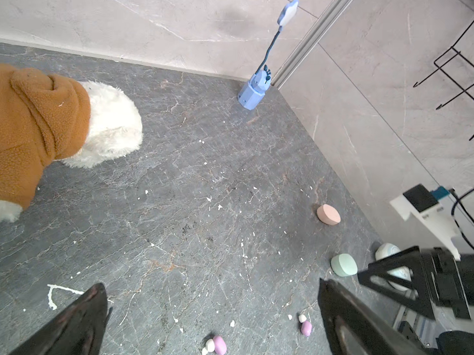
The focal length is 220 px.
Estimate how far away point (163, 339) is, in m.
0.258
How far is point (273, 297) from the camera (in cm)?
36.0
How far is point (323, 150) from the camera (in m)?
0.794
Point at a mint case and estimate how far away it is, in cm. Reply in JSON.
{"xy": [344, 265], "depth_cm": 45.7}
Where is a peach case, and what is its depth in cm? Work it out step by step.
Position in the image: (328, 215)
Edges: (319, 206), (337, 224)
Size in the image = sqrt((337 - 319)**2 + (224 - 206)**2) = 25 px
Physical size ~ 5.9 cm
Distance from the camera = focal length * physical size / size in the image = 220 * 5.9 / 25 = 51.9 cm
